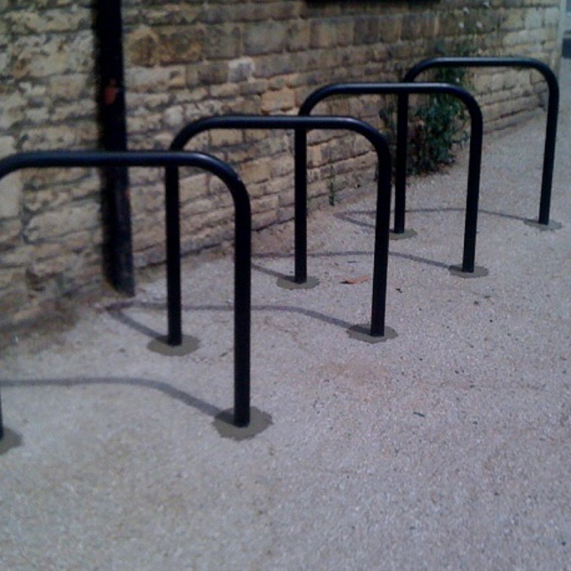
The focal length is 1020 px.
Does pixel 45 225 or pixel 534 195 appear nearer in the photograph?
pixel 45 225

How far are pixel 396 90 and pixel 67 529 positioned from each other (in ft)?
9.56

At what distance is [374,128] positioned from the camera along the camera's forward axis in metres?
4.18

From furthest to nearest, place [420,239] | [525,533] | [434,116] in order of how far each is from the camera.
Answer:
[434,116] → [420,239] → [525,533]

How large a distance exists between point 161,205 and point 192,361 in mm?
1131

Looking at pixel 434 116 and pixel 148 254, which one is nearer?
pixel 148 254

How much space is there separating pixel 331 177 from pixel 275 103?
88 centimetres

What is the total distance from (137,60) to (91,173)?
0.59 metres

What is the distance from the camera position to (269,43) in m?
5.73

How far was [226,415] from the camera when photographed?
3.79 metres

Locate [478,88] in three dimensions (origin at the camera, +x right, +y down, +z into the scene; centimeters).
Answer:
(159, -161, 842)

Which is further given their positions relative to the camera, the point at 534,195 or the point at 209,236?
the point at 534,195

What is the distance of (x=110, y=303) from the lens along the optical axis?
4827mm

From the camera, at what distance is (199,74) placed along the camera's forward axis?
5225 mm

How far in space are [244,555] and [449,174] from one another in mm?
5091

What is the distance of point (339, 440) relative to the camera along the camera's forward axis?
3.67m

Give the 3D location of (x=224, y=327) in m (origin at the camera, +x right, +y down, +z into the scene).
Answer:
(-0.28, 0.19, 4.63)

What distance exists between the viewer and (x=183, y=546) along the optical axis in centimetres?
301

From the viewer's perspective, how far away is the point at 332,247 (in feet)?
19.2

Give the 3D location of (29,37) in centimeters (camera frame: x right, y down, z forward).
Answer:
(-108, -104, 425)

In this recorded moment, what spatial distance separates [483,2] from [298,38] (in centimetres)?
283

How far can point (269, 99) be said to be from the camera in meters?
5.82

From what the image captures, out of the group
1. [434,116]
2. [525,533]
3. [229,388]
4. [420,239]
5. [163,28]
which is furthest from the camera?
[434,116]
